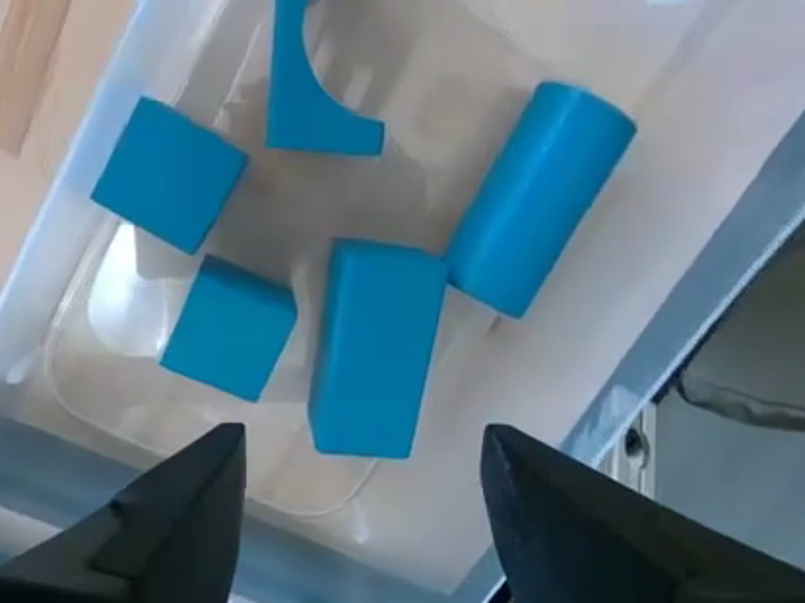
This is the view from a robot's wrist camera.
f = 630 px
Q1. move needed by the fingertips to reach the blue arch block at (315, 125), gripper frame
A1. Left by 11 mm, up by 54 mm, forward by 72 mm

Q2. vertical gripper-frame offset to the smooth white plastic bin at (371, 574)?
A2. Down by 109 mm

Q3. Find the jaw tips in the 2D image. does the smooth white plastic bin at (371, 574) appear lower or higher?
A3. Lower

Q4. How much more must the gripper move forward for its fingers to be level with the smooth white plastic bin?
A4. 100 mm

